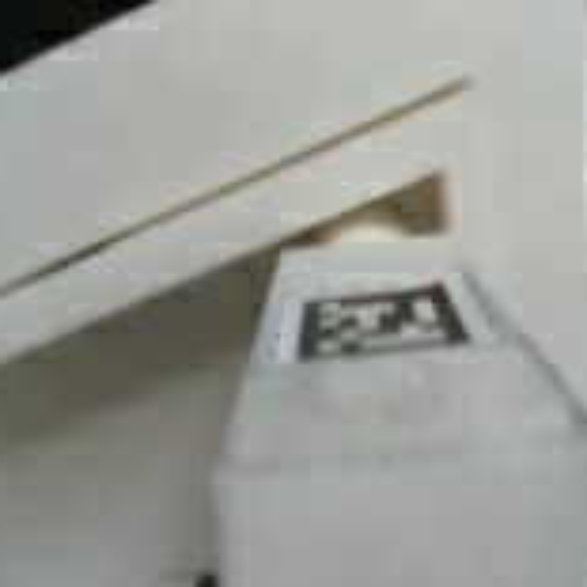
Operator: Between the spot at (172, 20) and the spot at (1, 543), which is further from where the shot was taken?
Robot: Farther: the spot at (1, 543)
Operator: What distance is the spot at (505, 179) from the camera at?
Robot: Maybe 10.6 cm.
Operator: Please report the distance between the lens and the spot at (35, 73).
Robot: Roughly 11.4 cm.
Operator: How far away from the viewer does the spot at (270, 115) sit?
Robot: Maybe 11.1 cm.
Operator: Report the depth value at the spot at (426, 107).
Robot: It's roughly 10.7 cm from the lens.
